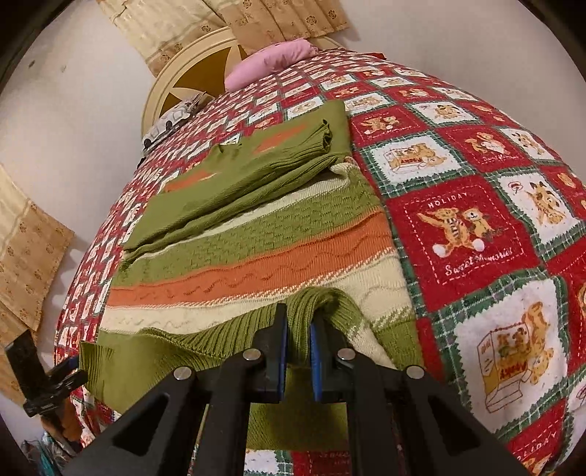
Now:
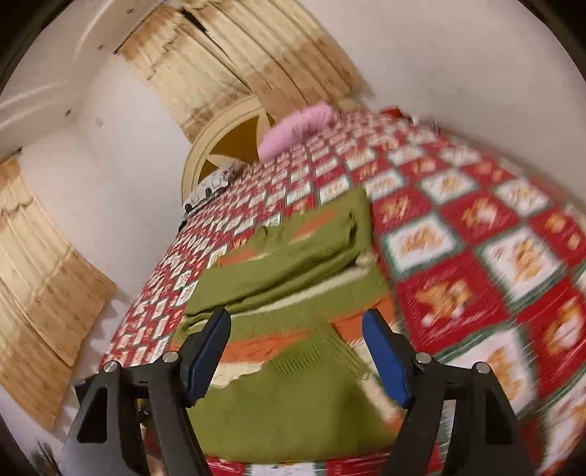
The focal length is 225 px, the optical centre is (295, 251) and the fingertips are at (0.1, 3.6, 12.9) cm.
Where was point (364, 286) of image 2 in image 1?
[343, 198]
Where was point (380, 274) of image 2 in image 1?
[365, 185]
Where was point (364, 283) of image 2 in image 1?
[344, 194]
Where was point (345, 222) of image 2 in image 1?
[318, 128]
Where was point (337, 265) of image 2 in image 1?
[305, 174]
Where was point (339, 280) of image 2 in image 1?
[308, 192]
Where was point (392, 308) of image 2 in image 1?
[386, 228]
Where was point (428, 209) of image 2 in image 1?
[422, 127]
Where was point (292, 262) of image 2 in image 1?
[247, 174]
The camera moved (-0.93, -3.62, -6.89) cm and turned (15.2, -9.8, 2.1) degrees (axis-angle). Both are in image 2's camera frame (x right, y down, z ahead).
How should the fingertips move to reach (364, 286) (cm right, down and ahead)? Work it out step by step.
Match in image 1: (343, 198)
Lens distortion: too large to triangulate
Depth: about 23.0 cm
Right of the camera: about 7.4 cm
Down from the camera: about 3.8 cm
Offset = (right, down, depth) - fingertips = (7.4, 3.8, 23.0) - (0.1, 3.6, 12.9) = (7.3, 0.2, 10.1) cm
If I closed now, would that point be between the fingertips? no
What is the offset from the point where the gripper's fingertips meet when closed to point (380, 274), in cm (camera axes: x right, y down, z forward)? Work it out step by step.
Match in image 1: (365, 185)
Lens distortion: too large to triangulate
Depth: about 22.8 cm
Right of the camera: about 9.1 cm
Down from the camera: about 2.4 cm
Offset = (right, down, depth) - fingertips = (9.1, 2.4, 22.8) - (0.1, 3.6, 12.9) = (9.0, -1.2, 9.9) cm
If I closed now, would that point be between the fingertips? no
